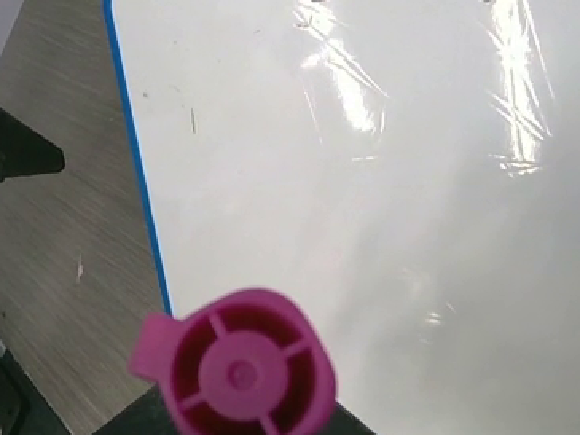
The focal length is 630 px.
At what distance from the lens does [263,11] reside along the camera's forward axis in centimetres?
22.2

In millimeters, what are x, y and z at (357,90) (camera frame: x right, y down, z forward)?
(21, -40, 205)

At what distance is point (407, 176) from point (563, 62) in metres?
0.06

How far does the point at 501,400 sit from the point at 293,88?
12.7cm

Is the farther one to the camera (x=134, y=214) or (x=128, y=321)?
(x=134, y=214)

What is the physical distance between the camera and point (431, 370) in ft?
0.72

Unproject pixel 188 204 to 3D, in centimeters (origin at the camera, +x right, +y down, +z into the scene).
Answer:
(-4.8, -0.6, 29.4)

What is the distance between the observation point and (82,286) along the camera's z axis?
471mm

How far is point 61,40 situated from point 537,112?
537 millimetres

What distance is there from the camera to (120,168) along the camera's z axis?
1.581 feet

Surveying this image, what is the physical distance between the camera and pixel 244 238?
0.891ft

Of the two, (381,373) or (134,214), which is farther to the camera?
(134,214)

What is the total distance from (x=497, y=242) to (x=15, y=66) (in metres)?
0.61

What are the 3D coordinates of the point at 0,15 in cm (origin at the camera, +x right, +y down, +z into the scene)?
(-33.7, -23.5, 72.6)

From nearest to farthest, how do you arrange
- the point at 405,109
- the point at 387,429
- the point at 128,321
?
1. the point at 405,109
2. the point at 387,429
3. the point at 128,321

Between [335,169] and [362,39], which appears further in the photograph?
[335,169]

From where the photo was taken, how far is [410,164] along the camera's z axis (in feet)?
0.66

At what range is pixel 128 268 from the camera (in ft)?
1.45

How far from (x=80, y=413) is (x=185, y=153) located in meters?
0.25

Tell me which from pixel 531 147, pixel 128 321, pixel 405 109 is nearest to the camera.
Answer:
pixel 531 147

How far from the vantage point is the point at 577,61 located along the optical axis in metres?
0.16

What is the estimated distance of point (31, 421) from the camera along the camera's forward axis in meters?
0.46

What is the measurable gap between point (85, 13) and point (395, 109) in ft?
1.55
